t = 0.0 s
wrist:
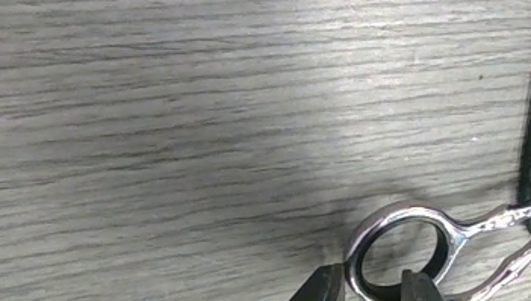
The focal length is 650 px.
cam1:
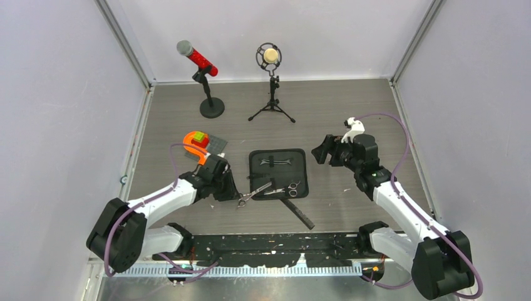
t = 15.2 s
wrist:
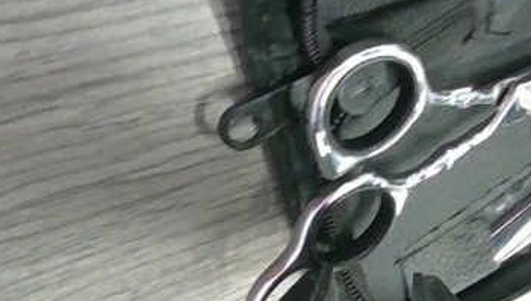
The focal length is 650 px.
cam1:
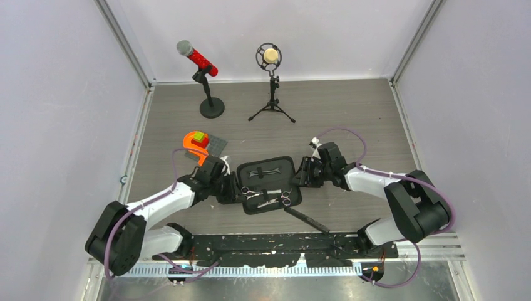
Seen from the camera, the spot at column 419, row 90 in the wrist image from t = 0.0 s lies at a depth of 139 mm.
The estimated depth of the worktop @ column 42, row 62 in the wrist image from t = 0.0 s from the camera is 118 mm.
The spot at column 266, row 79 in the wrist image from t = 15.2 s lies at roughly 132 mm from the camera.
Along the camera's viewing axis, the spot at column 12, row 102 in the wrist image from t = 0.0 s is 119 mm out.
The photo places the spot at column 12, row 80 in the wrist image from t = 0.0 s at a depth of 118 mm.
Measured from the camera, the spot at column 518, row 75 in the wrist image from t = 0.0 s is 145 mm away.
